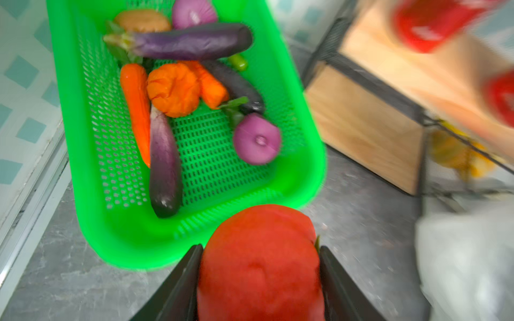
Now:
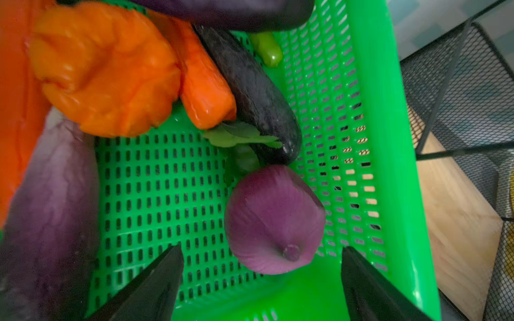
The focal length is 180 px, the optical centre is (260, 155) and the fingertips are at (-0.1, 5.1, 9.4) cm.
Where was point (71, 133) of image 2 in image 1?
[162, 119]
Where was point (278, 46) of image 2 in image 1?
[243, 59]
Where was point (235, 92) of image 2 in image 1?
[226, 86]
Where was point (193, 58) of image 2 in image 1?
[203, 76]
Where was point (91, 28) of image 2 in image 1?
[169, 73]
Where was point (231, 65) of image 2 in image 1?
[221, 74]
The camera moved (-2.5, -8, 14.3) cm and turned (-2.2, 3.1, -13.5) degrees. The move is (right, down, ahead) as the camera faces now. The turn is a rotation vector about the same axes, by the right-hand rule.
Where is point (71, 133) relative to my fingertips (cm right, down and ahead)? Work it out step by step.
Same point in image 1: (162, 119)
Lens distortion: small
Corrected for the turn = (162, 119) rotated by (2.2, -3.1, 13.5) degrees = (160, 87)
Shift in x = 160 - 71 = 89 px
Pixels from centre = 160 - 260 = -100 px
Depth = (focal length · move right - pixels from centre · move ahead) / shift = (180 · (-2.5) - (-100) · 14.3) / 89 = (-450 - (-1430)) / 89 = 980 / 89 = 11.0 cm
Right of the camera ≈ -11.6 cm
Down from the camera ≈ -1.2 cm
Offset = (right, down, depth) - fingertips = (-11.6, -1.2, 11.0) - (-0.1, 5.1, 9.4) = (-11.5, -6.3, 1.6) cm
Between the fingers? no
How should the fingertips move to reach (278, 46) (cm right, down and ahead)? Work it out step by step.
Same point in image 1: (243, 59)
Lens distortion: small, but non-square pixels can throw off triangulation
Estimated depth ≈ 17.7 cm
Right of the camera ≈ 1.8 cm
Down from the camera ≈ -10.0 cm
Offset = (right, down, depth) - fingertips = (1.8, -10.0, 17.7) - (-0.1, 5.1, 9.4) = (1.9, -15.1, 8.3) cm
Between the fingers? no
